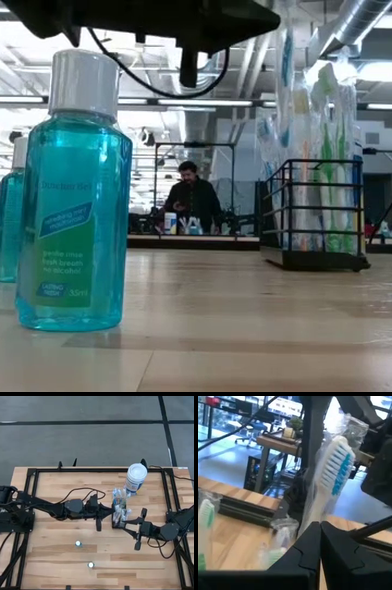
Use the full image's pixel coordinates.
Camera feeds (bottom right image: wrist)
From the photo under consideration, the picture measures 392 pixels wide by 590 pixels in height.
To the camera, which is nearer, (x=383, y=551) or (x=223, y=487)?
(x=383, y=551)

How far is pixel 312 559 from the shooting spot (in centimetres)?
6.4

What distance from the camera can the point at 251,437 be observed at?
4.217 meters

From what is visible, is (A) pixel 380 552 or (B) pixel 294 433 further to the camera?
(B) pixel 294 433

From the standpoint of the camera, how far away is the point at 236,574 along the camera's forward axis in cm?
3.5

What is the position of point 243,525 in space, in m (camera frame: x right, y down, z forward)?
(-0.135, 0.084, 0.517)

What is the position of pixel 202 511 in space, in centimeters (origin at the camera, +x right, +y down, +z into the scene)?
(-9.8, 2.0, 20.9)

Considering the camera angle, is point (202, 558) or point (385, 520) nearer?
point (202, 558)

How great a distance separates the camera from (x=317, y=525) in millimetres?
98

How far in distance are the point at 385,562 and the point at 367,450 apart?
174 mm

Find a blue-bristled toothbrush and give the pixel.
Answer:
(311,511)

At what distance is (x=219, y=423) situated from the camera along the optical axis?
161.92 inches

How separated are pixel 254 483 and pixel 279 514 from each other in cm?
180.9

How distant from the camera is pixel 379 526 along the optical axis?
1.567 feet

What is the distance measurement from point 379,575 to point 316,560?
2.5 centimetres

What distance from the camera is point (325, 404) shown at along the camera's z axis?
0.465m

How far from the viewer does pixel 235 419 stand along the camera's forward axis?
401.3 cm

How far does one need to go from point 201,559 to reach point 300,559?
204mm
